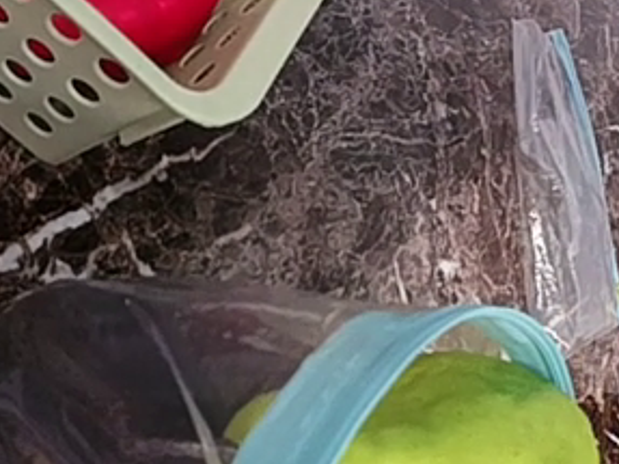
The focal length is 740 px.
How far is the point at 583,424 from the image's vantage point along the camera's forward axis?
141mm

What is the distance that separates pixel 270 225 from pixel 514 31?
0.249 meters

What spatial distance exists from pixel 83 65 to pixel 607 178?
1.411 feet

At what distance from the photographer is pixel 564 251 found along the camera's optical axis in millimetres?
430

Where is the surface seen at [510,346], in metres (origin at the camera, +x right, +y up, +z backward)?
(0.042, -0.023, -0.148)

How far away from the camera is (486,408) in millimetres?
130

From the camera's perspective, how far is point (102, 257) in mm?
227

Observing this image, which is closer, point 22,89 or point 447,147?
point 22,89

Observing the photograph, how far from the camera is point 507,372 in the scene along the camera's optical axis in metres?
0.141

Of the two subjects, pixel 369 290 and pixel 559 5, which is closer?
pixel 369 290

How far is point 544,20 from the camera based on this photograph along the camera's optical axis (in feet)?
1.569

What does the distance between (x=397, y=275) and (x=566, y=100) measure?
0.730ft

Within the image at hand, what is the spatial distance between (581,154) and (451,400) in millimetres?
382

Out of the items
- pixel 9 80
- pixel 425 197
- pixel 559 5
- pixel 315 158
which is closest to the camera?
pixel 9 80

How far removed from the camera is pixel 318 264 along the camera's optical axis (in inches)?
11.43

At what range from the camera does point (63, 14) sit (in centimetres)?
13.8

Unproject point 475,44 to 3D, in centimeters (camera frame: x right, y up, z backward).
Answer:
(9.5, 10.6, -40.5)

